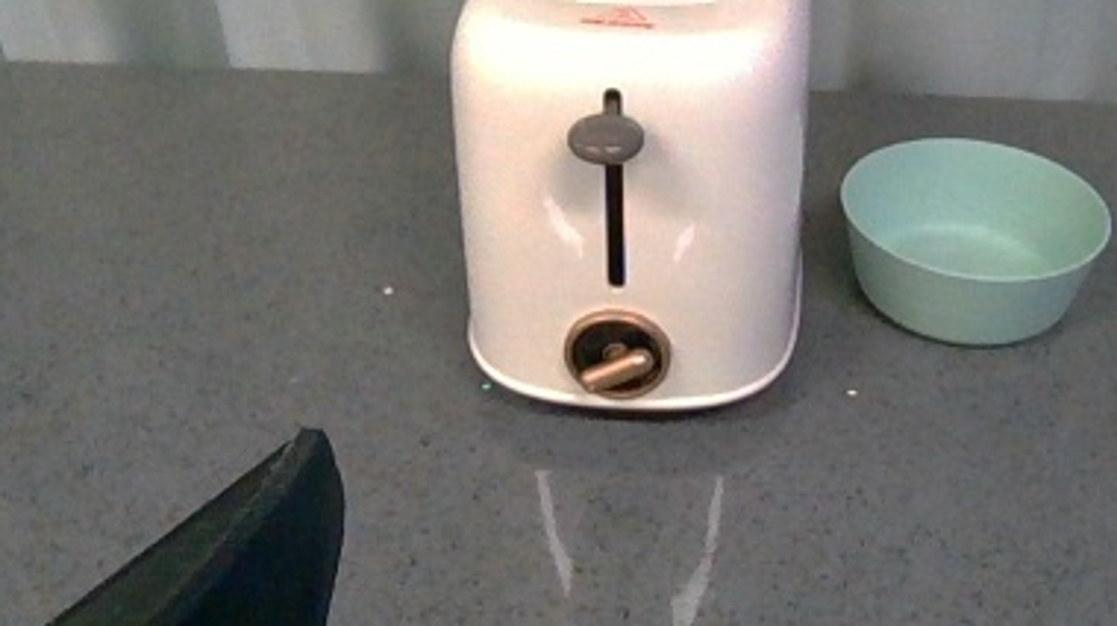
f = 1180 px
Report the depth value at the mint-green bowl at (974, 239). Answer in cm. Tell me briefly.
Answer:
The depth is 57.9 centimeters.
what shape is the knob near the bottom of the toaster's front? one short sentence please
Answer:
it's a round dial with a bar-shaped handle on it.
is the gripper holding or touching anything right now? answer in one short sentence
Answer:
no, it doesn't look like the gripper is holding or touching anything.
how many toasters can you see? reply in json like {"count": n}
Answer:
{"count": 1}
